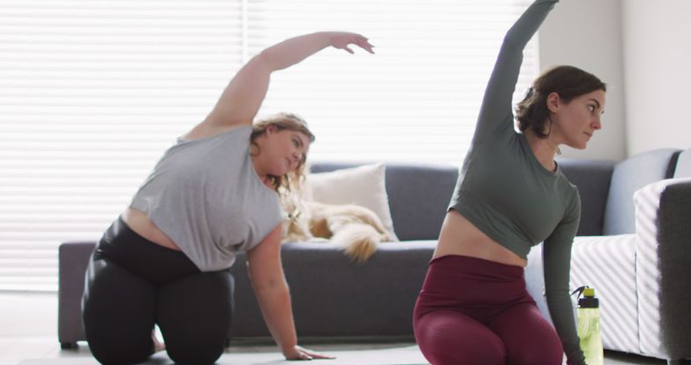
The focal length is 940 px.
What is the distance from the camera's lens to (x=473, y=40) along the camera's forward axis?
505 cm

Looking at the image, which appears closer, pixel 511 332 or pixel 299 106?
pixel 511 332

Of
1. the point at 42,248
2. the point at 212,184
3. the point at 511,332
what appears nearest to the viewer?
the point at 511,332

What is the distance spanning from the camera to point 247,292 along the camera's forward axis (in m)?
3.87

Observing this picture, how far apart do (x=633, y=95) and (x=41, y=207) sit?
10.1ft

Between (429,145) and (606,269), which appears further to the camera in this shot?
(429,145)

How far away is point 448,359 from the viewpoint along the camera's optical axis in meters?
2.19

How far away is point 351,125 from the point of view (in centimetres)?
495

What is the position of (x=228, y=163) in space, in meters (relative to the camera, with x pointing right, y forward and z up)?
(-0.35, 2.78, 0.06)

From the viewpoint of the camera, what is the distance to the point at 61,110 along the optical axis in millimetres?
4745

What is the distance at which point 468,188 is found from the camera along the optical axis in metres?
2.30

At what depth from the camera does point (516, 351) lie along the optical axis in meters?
2.19

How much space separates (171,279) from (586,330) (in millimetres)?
1243

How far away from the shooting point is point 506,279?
2295 millimetres

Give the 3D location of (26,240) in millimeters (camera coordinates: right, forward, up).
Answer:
(-1589, 4654, -290)

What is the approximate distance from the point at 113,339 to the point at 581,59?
3.13 meters

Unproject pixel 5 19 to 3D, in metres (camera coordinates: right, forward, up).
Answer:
(-1.73, 4.74, 0.82)

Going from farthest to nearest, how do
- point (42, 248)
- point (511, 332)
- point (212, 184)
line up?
point (42, 248) → point (212, 184) → point (511, 332)

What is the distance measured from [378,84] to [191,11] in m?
1.05

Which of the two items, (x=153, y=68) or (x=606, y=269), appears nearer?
(x=606, y=269)

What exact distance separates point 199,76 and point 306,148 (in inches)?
85.2

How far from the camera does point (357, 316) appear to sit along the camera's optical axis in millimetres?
3921

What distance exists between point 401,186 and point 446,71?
2.60 ft
